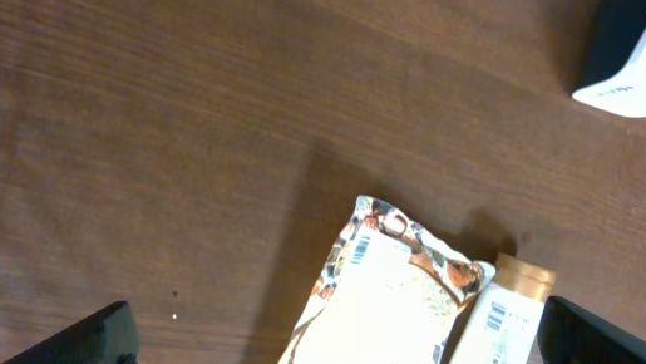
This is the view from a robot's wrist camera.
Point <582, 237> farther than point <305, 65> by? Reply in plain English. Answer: Close to 8.0 cm.
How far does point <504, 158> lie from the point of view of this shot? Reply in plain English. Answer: Estimated at 35.0 cm.
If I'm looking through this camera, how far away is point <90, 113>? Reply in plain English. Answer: Roughly 27.0 cm from the viewpoint.
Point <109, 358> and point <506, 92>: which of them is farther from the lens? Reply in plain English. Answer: My answer is point <506, 92>.
